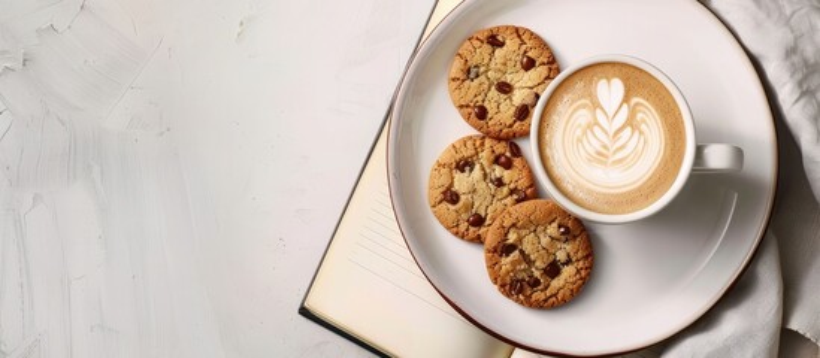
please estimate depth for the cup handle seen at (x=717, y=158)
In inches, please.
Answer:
roughly 26.5 in
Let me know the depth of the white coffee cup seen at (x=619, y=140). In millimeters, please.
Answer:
roughly 699 mm
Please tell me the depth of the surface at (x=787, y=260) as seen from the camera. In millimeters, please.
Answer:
roughly 767 mm
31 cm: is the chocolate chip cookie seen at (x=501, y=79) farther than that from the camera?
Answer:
yes
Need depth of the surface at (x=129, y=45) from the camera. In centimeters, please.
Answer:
roughly 90.5 cm
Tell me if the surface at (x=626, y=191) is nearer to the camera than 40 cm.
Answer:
no
